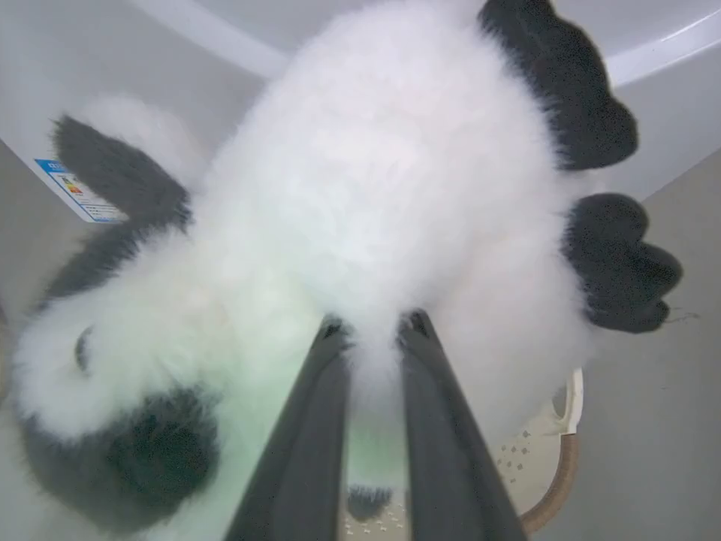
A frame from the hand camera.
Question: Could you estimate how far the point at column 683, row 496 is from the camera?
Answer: 419 mm

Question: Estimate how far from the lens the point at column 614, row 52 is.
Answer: 230 mm

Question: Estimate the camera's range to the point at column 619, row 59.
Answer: 233 mm

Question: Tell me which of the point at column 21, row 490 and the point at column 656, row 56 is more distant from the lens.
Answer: the point at column 21, row 490

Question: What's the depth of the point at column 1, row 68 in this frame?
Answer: 245 mm

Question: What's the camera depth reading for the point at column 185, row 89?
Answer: 258 mm

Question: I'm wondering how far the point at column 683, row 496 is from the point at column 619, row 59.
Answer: 518 mm

